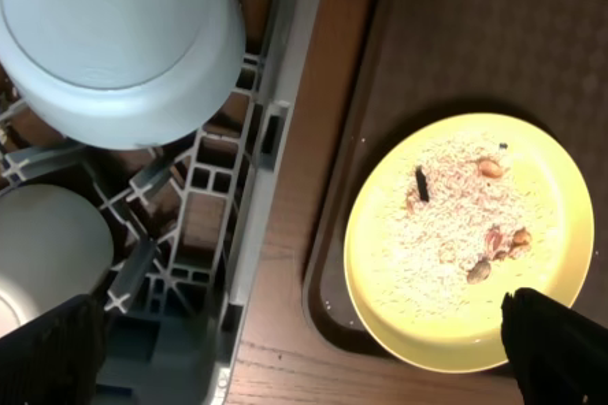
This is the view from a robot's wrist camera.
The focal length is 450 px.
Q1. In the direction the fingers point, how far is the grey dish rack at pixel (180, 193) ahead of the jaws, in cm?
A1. Approx. 17.3cm

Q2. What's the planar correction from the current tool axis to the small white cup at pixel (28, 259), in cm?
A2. Left 12.2cm, then down 5.6cm

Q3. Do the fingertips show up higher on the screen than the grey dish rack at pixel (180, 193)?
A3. No

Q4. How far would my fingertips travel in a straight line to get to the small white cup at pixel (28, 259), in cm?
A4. Approx. 16.1cm

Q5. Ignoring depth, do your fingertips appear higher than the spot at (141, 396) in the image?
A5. Yes

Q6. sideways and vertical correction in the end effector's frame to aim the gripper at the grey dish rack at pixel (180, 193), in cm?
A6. Left 7.5cm, then down 7.1cm

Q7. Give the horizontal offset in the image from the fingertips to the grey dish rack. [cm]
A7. Left 7.5cm

